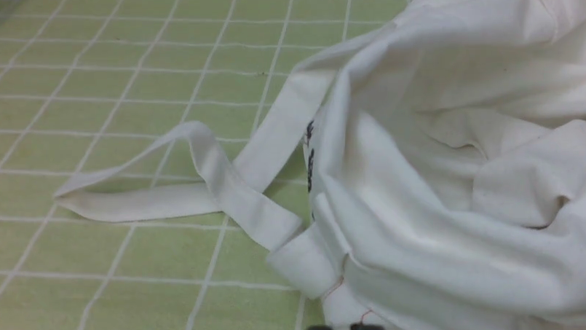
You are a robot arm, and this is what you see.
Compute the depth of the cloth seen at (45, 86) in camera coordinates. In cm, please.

45.9

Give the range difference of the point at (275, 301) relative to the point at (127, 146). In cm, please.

-10.5

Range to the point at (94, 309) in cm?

29.5

